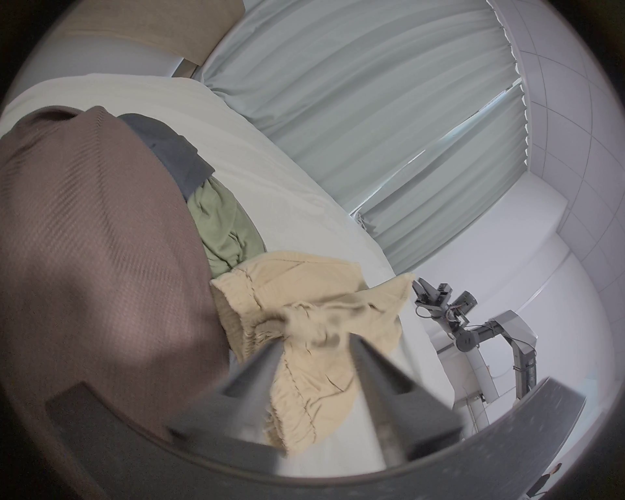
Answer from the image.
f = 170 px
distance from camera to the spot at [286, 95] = 0.712 m.
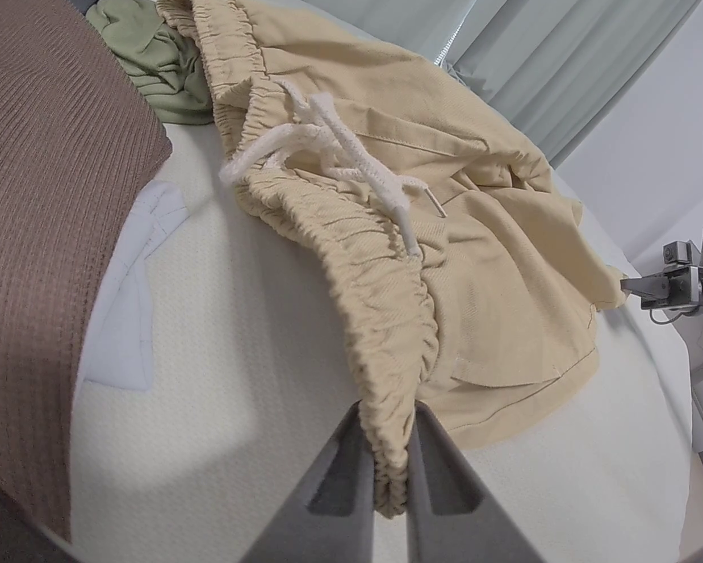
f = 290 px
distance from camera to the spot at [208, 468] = 0.071 m.
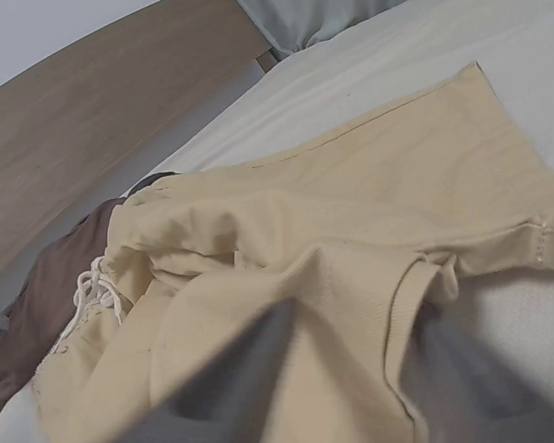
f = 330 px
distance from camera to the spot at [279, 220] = 0.147 m.
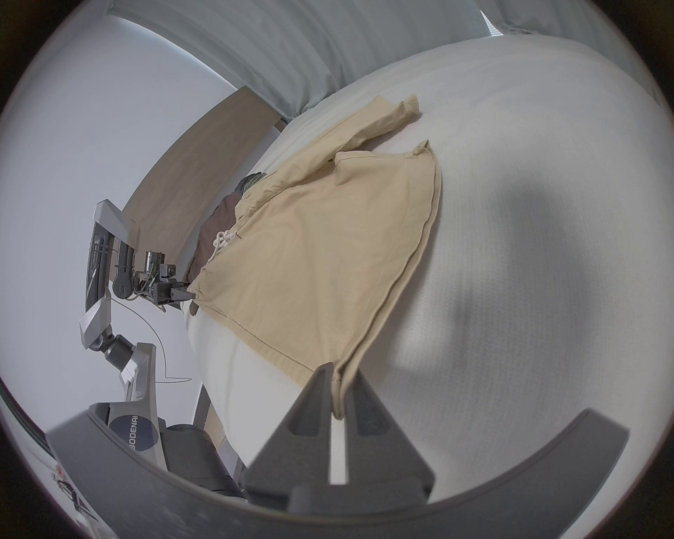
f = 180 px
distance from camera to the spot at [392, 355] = 0.106 m.
